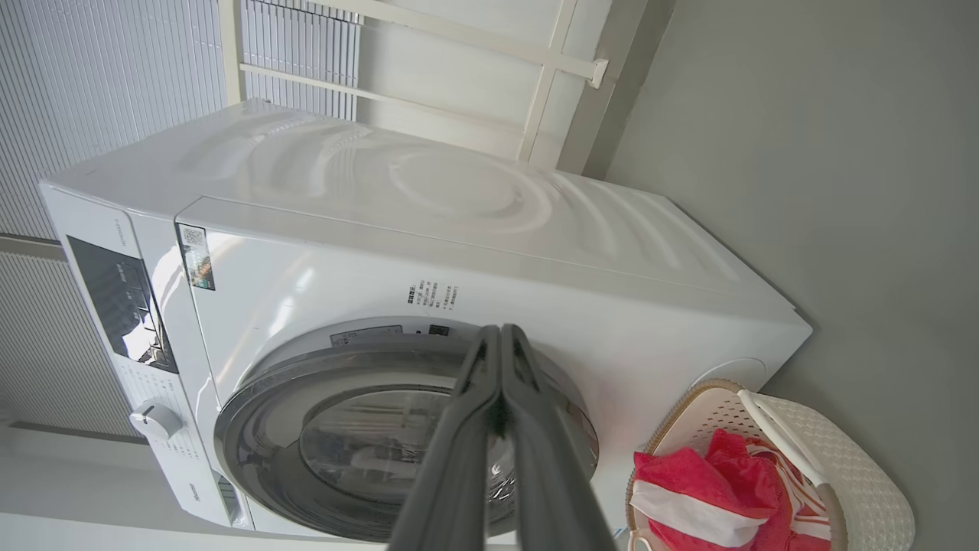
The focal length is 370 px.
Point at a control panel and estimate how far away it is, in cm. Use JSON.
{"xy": [123, 306], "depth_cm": 36.7}
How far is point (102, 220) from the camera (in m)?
0.317
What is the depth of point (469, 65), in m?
1.010
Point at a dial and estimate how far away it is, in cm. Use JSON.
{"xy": [157, 419], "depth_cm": 44.0}
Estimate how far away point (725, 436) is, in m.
0.431
